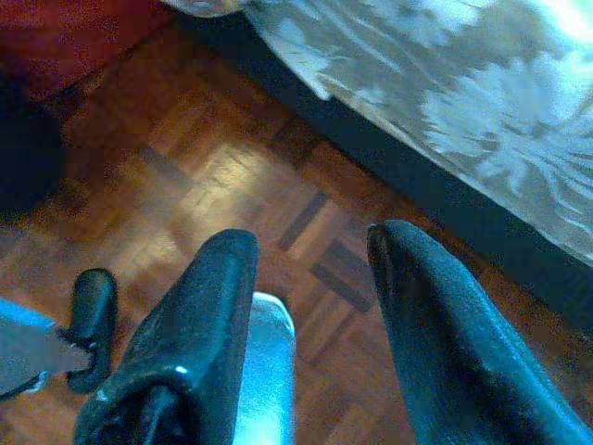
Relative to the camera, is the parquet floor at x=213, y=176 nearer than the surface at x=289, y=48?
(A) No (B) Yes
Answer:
(A) No
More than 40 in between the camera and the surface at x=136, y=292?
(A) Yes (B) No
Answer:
(B) No
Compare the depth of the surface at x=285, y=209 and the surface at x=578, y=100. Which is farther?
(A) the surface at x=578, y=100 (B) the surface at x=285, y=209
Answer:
(B) the surface at x=285, y=209
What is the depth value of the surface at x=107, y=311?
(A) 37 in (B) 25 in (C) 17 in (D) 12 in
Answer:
(B) 25 in
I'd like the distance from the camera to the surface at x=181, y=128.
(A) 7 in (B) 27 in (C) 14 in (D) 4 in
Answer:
(B) 27 in
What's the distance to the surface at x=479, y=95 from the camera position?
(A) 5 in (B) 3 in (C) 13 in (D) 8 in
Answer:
(C) 13 in
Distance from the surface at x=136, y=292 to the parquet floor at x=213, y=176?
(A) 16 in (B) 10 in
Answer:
(B) 10 in
